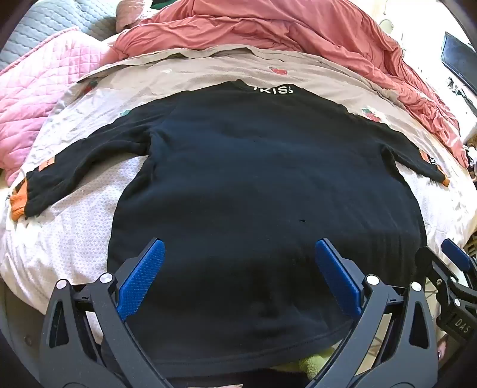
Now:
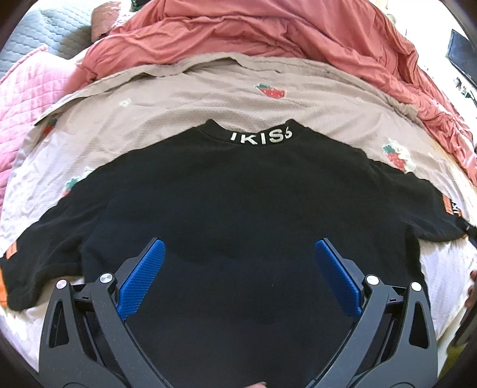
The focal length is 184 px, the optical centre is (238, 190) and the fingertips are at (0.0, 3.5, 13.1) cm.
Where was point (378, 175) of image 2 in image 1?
[356, 119]
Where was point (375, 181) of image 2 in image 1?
[354, 121]
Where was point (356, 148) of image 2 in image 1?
[339, 104]
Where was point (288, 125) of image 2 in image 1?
[290, 86]
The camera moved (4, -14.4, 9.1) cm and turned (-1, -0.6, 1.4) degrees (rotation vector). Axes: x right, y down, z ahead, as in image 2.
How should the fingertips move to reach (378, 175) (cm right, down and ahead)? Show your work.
In image 1: (356, 119)
Lens distortion: too large to triangulate
Depth by eye ~ 21.5 cm
Right of the camera ~ 20.9 cm
Down from the camera ~ -2.3 cm
Offset = (right, down, depth) - fingertips = (20.9, -2.3, 21.5) - (0.0, 3.5, 13.1) = (20.9, -5.8, 8.4) cm
Would closing now pinch that exact spot? no
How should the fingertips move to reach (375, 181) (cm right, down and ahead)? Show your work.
In image 1: (354, 121)
Lens distortion: too large to triangulate
Depth by eye ~ 21.0 cm
Right of the camera ~ 19.8 cm
Down from the camera ~ -1.3 cm
Offset = (right, down, depth) - fingertips = (19.8, -1.3, 21.0) - (0.0, 3.5, 13.1) = (19.8, -4.8, 7.9) cm
Would closing now pinch that exact spot? no
